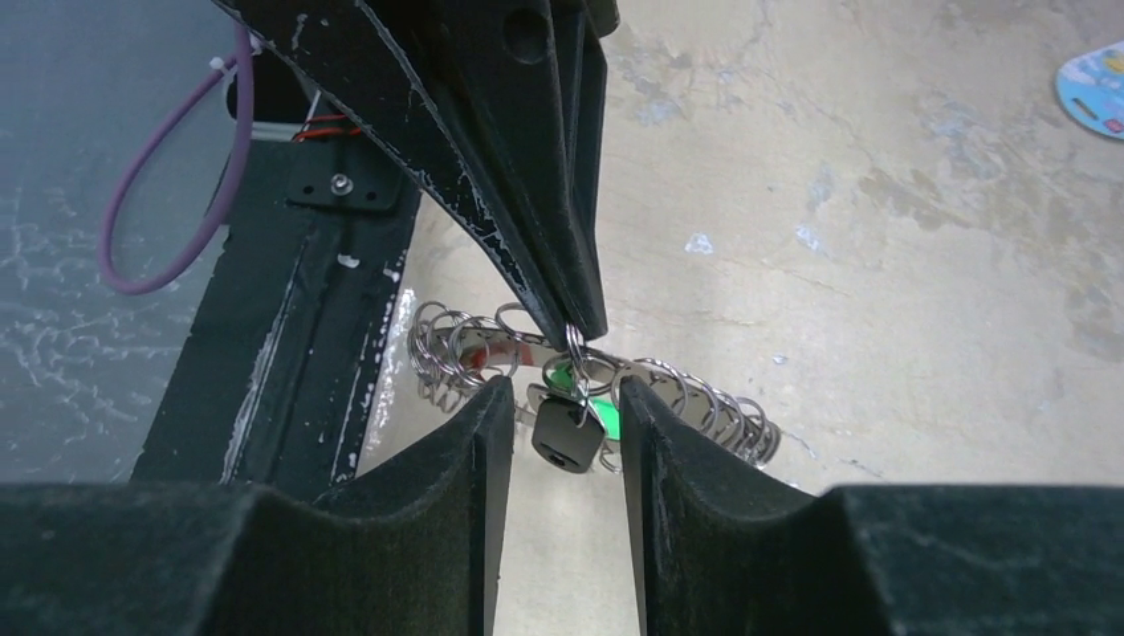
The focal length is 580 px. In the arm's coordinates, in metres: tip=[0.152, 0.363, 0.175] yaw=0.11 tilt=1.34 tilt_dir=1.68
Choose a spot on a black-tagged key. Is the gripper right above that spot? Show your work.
Black-tagged key: at (562, 436)
Going straight down, the gripper lands at: (566, 423)
Offset right in the picture ≈ -0.001 m
Offset up in the picture ≈ -0.003 m
Picture right, in the arm's axes = (cos(yaw), sin(yaw)) = (cos(0.11), sin(0.11)) = (0.994, 0.110)
Picture up, in the arm's axes = (-sin(yaw), cos(yaw)) = (-0.110, 0.994)
Move = offset right · picture right + offset up · picture up = -0.001 · (0.994, 0.110) + (-0.003) · (-0.110, 0.994) = (-0.001, -0.003) m
Target = tip + move = (0.152, 0.363) + (-0.001, -0.003) = (0.151, 0.360) m
Length of the move = √((-0.001)² + (-0.003)²) = 0.003 m
Lined up (within 0.02 m)? 0.003 < 0.02, so yes
